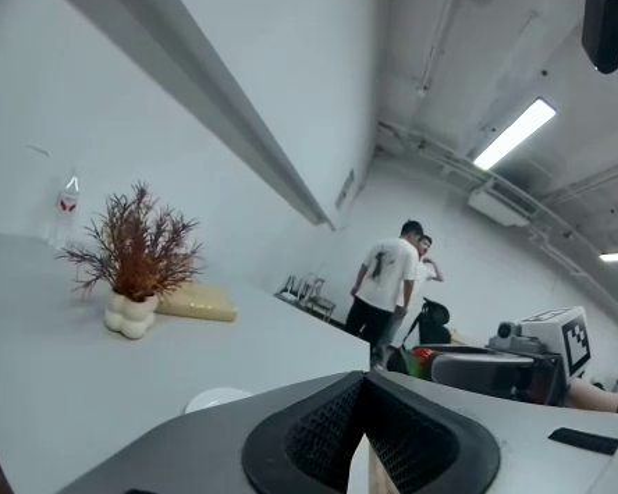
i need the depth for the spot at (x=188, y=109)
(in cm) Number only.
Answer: 74
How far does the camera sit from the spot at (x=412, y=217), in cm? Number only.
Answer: 312
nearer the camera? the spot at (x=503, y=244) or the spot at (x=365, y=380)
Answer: spot at (x=365, y=380)
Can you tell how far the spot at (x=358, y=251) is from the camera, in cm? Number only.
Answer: 326
